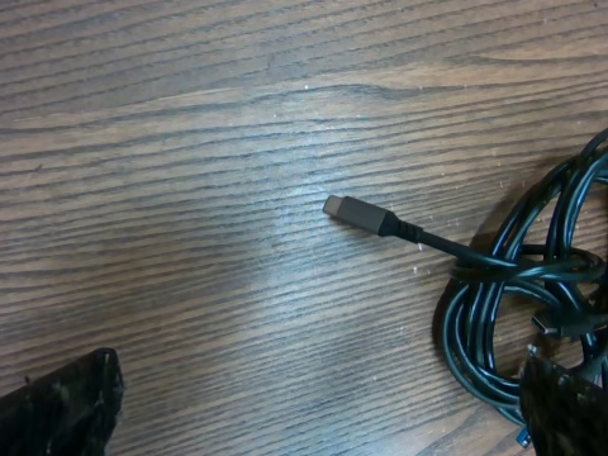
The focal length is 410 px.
viewer distance to the point at (112, 278) (centimetres) ... 16
the point at (162, 96) depth (centimetres) ... 17
lens-to-point at (19, 193) distance (centimetres) ... 16
the point at (108, 222) observed depth (centimetres) ... 16
true distance the point at (162, 96) to the point at (19, 193) (centimetres) ... 6
spatial distance the point at (108, 222) to the point at (598, 340) (centimetres) ... 21
camera range to the point at (142, 48) (centimetres) ... 17
range to the point at (598, 340) (centimetres) ... 17
